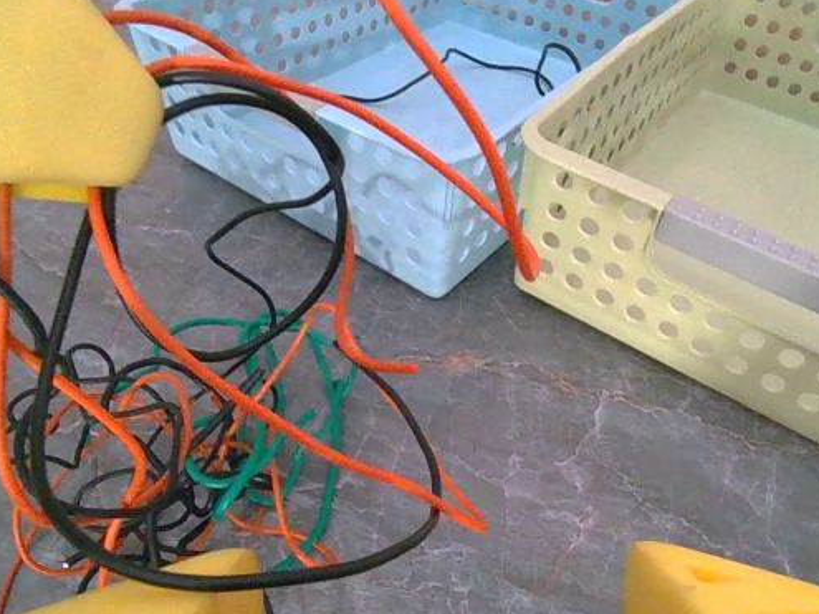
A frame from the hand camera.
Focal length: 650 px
- How far in front of the tool tip does the blue basket seen at [296, 9] sit along the tool axis, ignoring sideways offset?
- 14.7 inches.
- Should the hand be moved left or right to match up with the blue basket seen at [296, 9]?
- Left.
- What advance is still needed to bring the fingertips level with the yellow-green basket seen at [742, 187]?
- 12.1 inches.
- Does the yellow-green basket seen at [742, 187] sit on the left-hand side of the gripper in this picture? Write 1 for yes and 0 for no.
- 0
